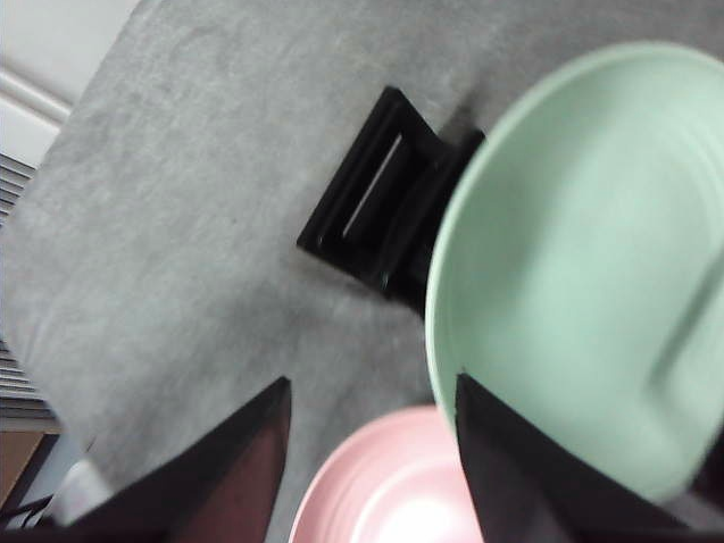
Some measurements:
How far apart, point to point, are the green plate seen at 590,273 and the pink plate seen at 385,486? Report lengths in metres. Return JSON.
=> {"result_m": 0.188}
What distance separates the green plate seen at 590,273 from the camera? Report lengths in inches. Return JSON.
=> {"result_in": 9.5}
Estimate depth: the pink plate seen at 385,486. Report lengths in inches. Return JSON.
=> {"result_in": 13.0}
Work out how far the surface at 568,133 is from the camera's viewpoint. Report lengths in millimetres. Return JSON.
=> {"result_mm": 220}
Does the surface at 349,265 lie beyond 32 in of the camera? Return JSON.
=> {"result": false}
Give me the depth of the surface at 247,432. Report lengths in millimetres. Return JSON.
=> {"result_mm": 93}
